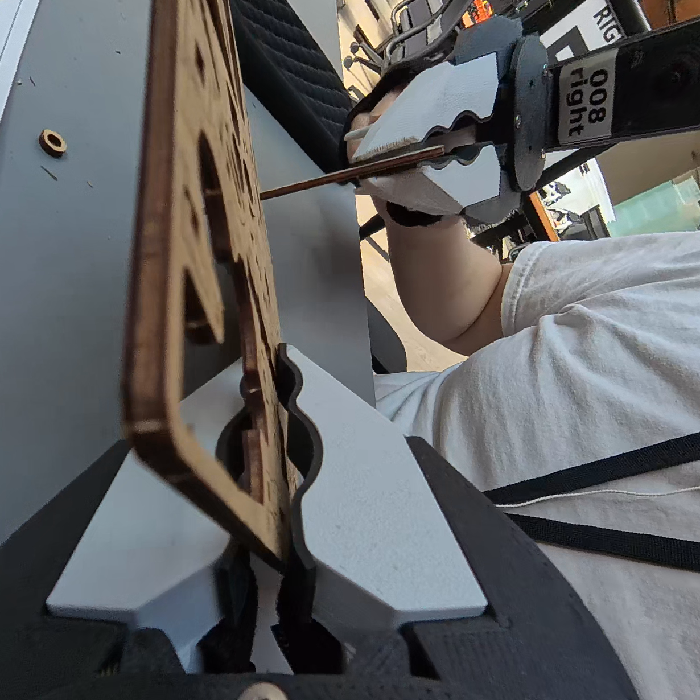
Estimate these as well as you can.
the point at [605, 569] to the point at [370, 680] depth separation:
22.3 centimetres
the point at [617, 568] to the point at [605, 569] dist:
0.6 centimetres
the point at [525, 49] or the point at [42, 600] farther away:
The point at [525, 49]
the point at [490, 449] z-depth:
33.0 centimetres
Distance (the point at [370, 680], the point at [354, 385]):
25.0 centimetres
the point at [354, 385] observed depth:
30.0 centimetres
the point at [617, 568] depth:
27.2 centimetres
measured distance the point at [42, 600] to the point at [490, 449]:
30.8 centimetres
